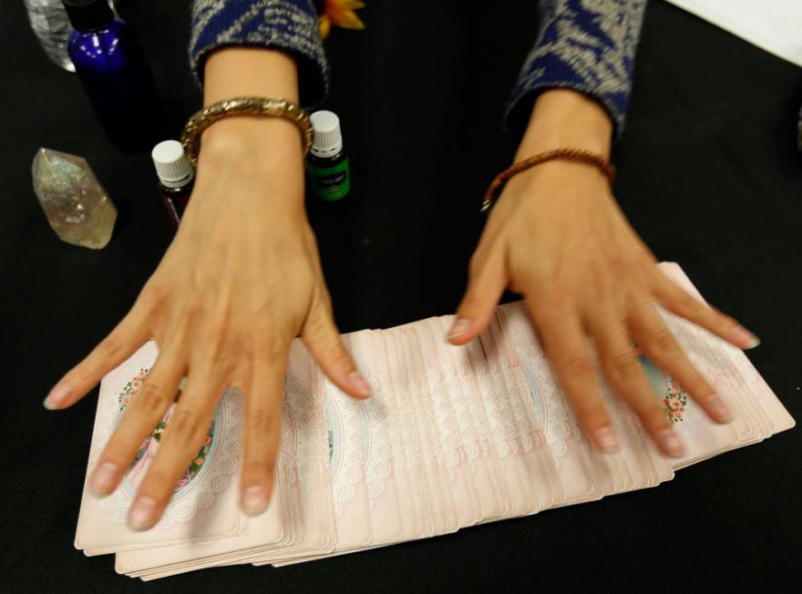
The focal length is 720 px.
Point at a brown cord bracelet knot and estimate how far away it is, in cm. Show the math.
Position in the image: (548, 158)
Opposite edges: (488, 186), (602, 157)
Span in the image = sqrt((602 - 488)^2 + (186 - 157)^2) = 118 px
True span ≈ 6.1 cm
Distance = focal length * true span / span in the image = 720 * 6.1 / 118 = 37.2 cm
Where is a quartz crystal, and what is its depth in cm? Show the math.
Position in the image: (73, 199)
Opposite edges: (40, 148), (104, 246)
Span in the image = sqrt((104 - 40)^2 + (246 - 148)^2) = 117 px
True span ≈ 6.9 cm
Distance = focal length * true span / span in the image = 720 * 6.9 / 117 = 42.5 cm
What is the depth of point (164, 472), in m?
0.300
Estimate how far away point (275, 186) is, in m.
0.356
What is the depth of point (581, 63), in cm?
38.0
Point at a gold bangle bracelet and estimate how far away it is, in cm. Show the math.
Position in the image: (243, 110)
Opposite edges: (184, 127), (305, 111)
Span in the image = sqrt((305 - 184)^2 + (127 - 111)^2) = 122 px
True span ≈ 6.1 cm
Distance = focal length * true span / span in the image = 720 * 6.1 / 122 = 36.0 cm
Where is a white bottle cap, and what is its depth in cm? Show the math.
Position in the image: (172, 164)
Opposite edges: (160, 142), (183, 185)
Span in the image = sqrt((183 - 160)^2 + (185 - 142)^2) = 49 px
True span ≈ 2.6 cm
Distance = focal length * true span / span in the image = 720 * 2.6 / 49 = 38.2 cm
